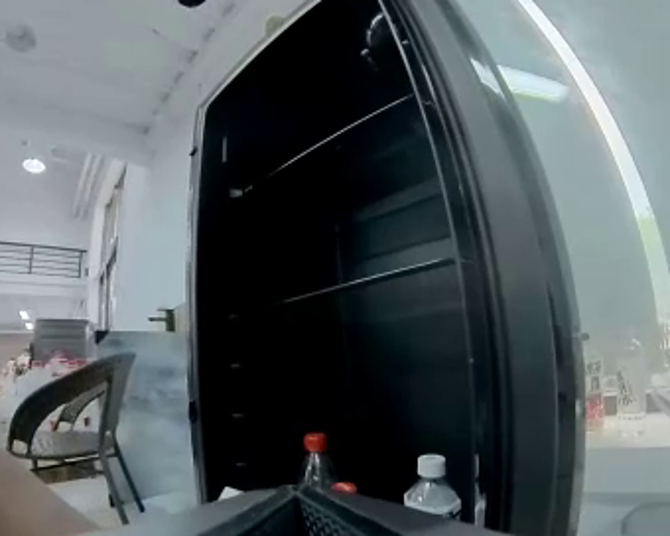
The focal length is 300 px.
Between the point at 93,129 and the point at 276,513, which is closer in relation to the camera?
the point at 276,513

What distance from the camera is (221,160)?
47.4cm

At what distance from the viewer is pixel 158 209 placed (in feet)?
7.551

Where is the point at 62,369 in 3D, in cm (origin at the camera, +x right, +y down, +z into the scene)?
(-176.1, 55.4, 137.7)

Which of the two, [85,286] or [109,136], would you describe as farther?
[85,286]

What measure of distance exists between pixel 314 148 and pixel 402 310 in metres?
0.301

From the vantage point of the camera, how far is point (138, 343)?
1.211 m

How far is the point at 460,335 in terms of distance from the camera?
457 mm

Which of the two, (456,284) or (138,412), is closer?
(456,284)

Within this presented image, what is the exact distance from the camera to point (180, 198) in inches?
78.22

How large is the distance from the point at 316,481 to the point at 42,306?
8.379m

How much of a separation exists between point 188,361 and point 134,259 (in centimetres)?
291.6

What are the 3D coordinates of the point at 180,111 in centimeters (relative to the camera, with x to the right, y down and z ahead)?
(-128.5, -143.7, 238.0)

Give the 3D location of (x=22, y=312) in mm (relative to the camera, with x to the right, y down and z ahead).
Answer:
(-7177, 535, 4743)

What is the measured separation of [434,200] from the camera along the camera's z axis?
1.772ft

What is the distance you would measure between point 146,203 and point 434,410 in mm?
3069

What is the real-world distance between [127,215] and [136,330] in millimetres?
1672

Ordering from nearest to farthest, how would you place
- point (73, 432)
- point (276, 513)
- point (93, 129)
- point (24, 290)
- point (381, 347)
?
point (276, 513) < point (381, 347) < point (73, 432) < point (93, 129) < point (24, 290)

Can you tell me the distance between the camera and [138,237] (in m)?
2.642

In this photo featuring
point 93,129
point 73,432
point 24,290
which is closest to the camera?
point 73,432

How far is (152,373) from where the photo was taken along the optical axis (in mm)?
1210

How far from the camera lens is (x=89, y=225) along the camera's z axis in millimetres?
6193

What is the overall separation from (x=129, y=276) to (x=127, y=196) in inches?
52.20
